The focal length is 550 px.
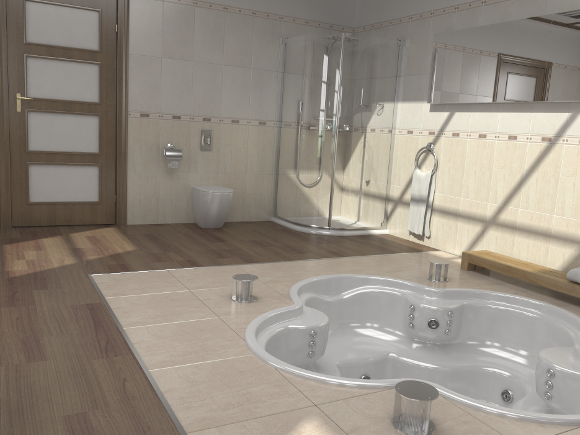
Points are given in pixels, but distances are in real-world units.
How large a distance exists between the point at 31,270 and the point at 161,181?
1970 mm

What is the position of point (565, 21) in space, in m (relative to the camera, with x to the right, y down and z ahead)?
(1.88, -1.34, 3.74)

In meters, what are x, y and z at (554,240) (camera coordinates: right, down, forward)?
(1.90, 0.17, 3.94)

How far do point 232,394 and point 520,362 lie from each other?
218cm

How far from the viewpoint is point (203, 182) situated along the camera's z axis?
555cm

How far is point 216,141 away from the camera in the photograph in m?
5.55

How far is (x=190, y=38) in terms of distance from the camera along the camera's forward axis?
5.25 metres

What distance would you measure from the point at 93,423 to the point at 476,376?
2458 mm

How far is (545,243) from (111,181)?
375 centimetres

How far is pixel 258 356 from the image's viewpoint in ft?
7.87

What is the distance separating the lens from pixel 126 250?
167 inches

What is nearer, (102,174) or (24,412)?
(24,412)

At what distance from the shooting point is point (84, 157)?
5005mm

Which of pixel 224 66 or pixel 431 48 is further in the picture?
pixel 224 66

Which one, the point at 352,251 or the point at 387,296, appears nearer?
the point at 387,296

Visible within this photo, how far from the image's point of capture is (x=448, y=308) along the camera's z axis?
3458 millimetres

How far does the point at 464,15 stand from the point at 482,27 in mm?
342

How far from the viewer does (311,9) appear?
19.0 ft

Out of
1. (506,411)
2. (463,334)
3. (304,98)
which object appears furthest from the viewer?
(304,98)

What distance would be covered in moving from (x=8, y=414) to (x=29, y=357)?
475 mm

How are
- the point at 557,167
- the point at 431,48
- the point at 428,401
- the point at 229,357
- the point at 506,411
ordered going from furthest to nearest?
the point at 431,48
the point at 557,167
the point at 229,357
the point at 506,411
the point at 428,401

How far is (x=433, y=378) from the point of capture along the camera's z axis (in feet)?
11.2

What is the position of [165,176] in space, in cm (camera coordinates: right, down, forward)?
(-121, -40, 536)
